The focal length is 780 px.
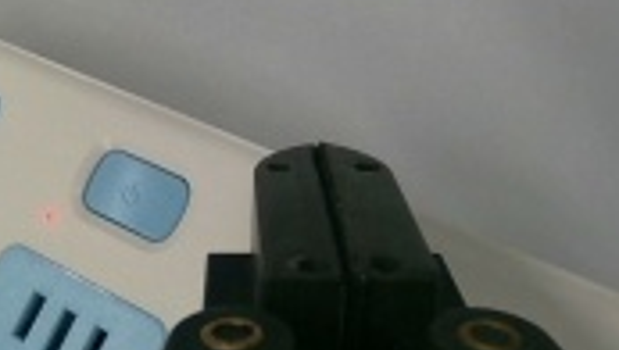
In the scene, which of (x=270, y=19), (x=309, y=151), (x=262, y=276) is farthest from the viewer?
(x=270, y=19)

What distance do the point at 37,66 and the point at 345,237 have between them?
8.2cm

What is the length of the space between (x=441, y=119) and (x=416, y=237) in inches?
2.80

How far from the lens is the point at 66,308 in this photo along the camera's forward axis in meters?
0.122

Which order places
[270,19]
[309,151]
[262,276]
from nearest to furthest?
1. [262,276]
2. [309,151]
3. [270,19]

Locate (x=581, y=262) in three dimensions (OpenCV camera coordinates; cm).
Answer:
(4.6, 1.5, 13.7)

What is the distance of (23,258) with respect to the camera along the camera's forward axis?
12.6cm

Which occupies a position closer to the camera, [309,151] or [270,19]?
[309,151]

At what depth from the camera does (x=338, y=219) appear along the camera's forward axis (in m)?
0.085

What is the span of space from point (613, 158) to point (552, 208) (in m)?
0.014

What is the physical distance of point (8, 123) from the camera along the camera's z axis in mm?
135

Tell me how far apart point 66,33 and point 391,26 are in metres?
0.074

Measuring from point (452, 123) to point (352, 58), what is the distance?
2.4 centimetres

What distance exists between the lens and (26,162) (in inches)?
5.18

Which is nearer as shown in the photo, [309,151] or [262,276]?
[262,276]

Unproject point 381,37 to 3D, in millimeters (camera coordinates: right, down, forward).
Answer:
(14, -28, 157)

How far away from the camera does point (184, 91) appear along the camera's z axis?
0.532 feet

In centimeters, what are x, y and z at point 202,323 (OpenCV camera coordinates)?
(-1.0, 1.3, 7.1)

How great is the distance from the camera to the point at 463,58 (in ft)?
0.498

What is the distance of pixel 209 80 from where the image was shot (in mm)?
162

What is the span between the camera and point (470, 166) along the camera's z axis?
145 millimetres
